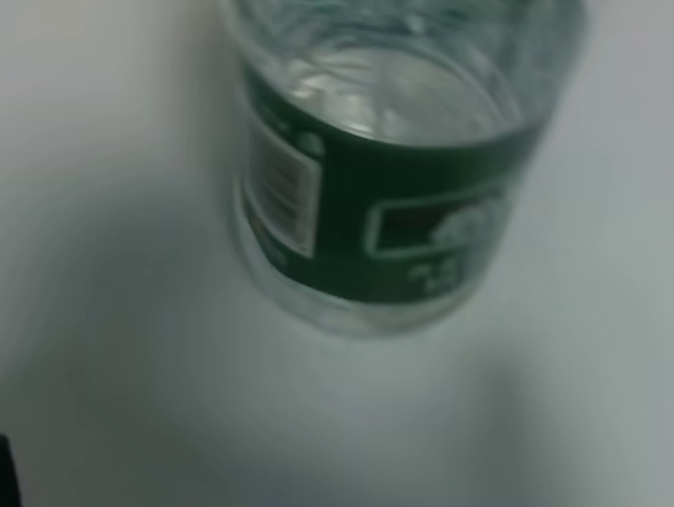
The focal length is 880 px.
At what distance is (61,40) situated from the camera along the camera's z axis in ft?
0.92

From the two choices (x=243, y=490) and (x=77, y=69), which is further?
(x=77, y=69)

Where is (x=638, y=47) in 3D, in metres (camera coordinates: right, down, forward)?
(0.098, -0.067, 0.290)

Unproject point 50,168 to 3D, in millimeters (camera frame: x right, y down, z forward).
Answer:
(-79, -23, 251)

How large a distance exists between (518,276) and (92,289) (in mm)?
112

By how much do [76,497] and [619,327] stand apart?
139mm

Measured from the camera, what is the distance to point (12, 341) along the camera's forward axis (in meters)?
0.22

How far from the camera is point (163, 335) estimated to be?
0.22 metres

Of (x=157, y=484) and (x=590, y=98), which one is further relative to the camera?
(x=590, y=98)

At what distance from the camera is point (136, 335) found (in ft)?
0.72

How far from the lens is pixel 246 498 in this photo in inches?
7.80

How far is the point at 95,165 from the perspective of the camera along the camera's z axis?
25.3cm

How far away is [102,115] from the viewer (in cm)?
26.5

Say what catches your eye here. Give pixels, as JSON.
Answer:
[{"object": "bottle", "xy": [395, 156]}]

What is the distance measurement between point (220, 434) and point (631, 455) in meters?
0.10

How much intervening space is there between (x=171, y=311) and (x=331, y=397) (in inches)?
1.82

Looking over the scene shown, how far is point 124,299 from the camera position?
22.5 cm
